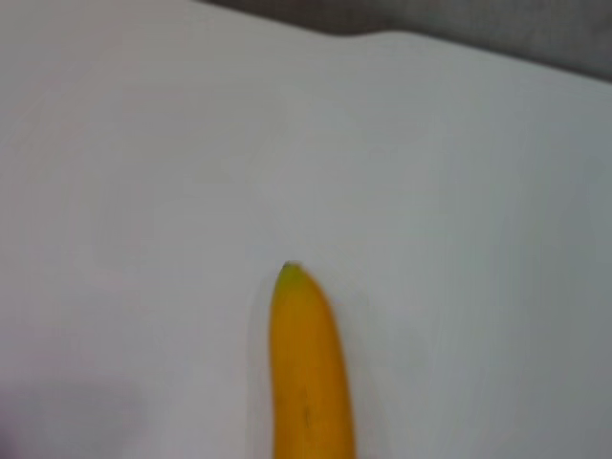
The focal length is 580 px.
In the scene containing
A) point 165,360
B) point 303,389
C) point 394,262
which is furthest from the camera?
point 394,262

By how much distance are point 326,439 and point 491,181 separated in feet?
0.688

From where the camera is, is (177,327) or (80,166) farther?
(80,166)

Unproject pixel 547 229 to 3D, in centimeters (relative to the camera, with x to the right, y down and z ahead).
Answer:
(14.6, -0.1, 36.2)

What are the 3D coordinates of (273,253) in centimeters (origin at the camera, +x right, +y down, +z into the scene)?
(-2.3, 1.4, 34.1)

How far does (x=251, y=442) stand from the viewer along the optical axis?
0.284 metres

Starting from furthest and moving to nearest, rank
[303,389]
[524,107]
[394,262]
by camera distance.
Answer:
1. [524,107]
2. [394,262]
3. [303,389]

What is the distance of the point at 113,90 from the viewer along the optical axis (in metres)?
0.403

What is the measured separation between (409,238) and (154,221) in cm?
15.5

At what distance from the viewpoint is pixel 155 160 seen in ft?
1.227

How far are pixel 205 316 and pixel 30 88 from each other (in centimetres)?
21.3

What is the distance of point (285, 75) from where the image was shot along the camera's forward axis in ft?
1.379

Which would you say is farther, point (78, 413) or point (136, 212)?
point (136, 212)

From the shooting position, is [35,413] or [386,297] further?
[386,297]

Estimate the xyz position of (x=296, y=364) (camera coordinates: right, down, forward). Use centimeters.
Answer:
(-0.7, 6.2, 27.0)

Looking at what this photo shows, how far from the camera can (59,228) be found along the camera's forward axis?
344 millimetres

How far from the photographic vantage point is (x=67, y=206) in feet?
1.156

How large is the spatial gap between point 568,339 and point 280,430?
0.170 m

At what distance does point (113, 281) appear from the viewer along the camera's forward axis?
0.326 metres

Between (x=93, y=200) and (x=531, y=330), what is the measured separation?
0.268 m

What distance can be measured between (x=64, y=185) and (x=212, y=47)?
5.95 inches

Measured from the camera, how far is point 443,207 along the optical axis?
0.366 metres

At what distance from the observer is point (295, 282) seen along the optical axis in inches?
11.78
